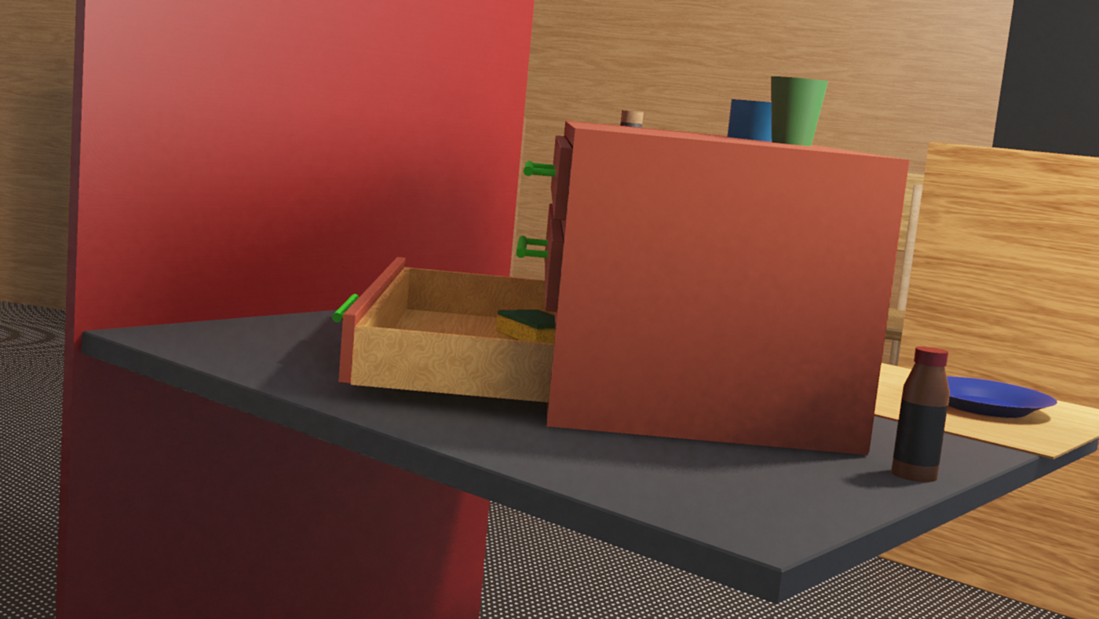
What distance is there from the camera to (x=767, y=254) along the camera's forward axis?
1223 mm

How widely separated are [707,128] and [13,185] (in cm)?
265.2

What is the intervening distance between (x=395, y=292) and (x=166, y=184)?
0.309 m

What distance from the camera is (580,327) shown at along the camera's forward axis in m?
1.233

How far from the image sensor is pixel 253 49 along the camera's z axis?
161.4 centimetres

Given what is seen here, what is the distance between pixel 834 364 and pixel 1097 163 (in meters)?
1.591

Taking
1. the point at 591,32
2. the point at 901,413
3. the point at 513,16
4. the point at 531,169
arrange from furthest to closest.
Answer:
the point at 591,32 → the point at 513,16 → the point at 531,169 → the point at 901,413

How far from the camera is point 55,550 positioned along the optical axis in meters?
2.500

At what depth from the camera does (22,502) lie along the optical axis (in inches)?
108.27

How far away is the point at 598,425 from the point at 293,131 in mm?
678

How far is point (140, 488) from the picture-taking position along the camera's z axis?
159.7 centimetres

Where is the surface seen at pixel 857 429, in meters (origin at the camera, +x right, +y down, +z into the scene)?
(0.302, 0.117, 1.251)

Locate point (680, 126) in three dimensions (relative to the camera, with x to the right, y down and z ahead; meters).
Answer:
(0.437, -0.609, 4.237)

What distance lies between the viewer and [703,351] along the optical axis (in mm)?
1237

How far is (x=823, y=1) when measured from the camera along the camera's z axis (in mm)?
4077

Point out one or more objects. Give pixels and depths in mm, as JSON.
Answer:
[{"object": "sponge", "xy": [527, 324], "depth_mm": 1552}, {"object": "cup", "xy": [795, 109], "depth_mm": 1480}]

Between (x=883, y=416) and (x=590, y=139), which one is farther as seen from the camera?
(x=883, y=416)

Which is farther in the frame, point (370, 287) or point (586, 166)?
point (370, 287)
